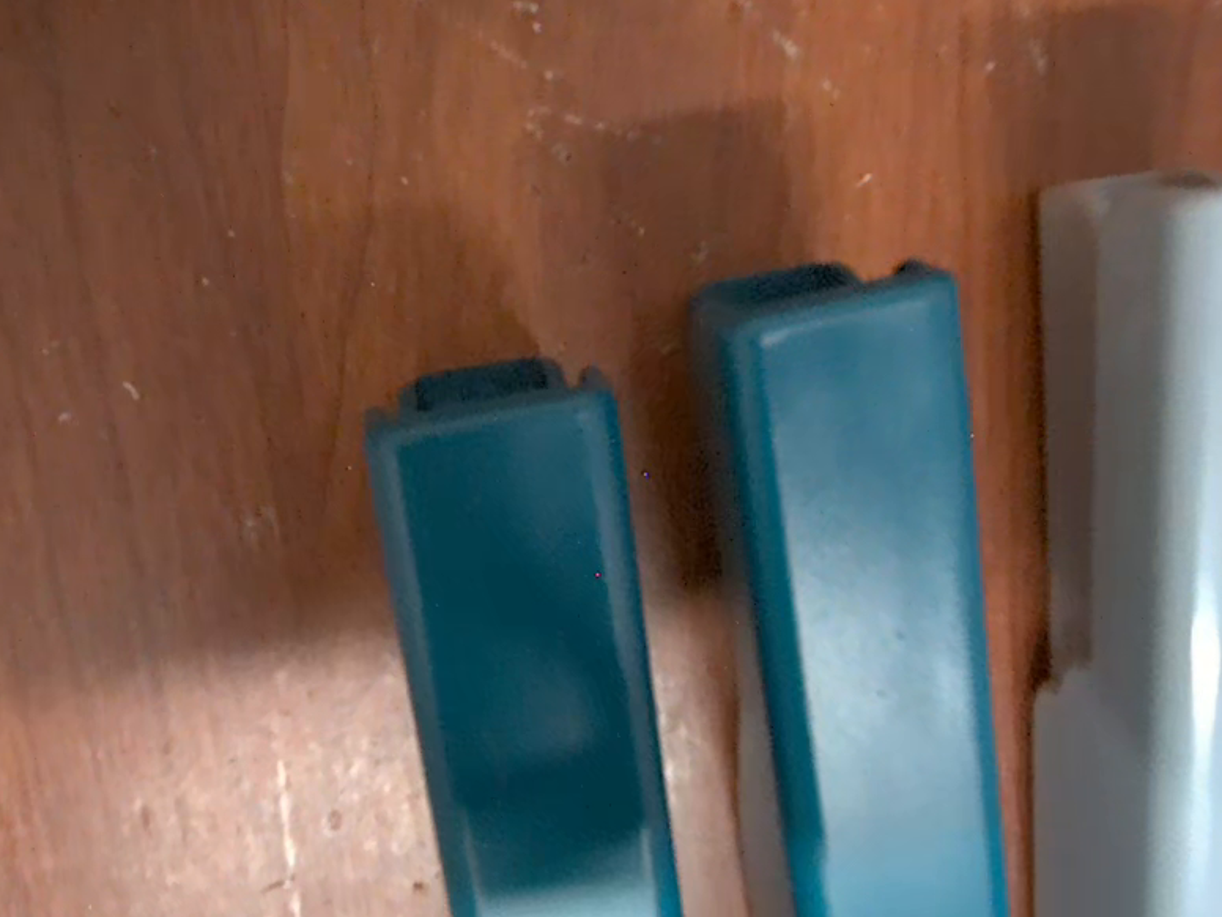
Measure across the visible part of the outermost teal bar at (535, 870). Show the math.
Real span ≈ 2.6 cm
Edge pixels: (445, 882), (675, 852)
Apparent span = √((675 - 445)² + (882 - 852)²) = 232 px
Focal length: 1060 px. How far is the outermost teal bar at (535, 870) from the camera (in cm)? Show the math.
Distance from the camera = focal length · real span / apparent span = 1060 · 2.6 / 232 = 11.9 cm
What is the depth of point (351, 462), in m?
0.14
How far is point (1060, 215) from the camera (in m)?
0.14
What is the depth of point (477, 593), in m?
0.11
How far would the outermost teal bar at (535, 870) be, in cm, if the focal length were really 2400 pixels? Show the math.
Distance from the camera = focal length · real span / apparent span = 2400 · 2.6 / 232 = 26.9 cm
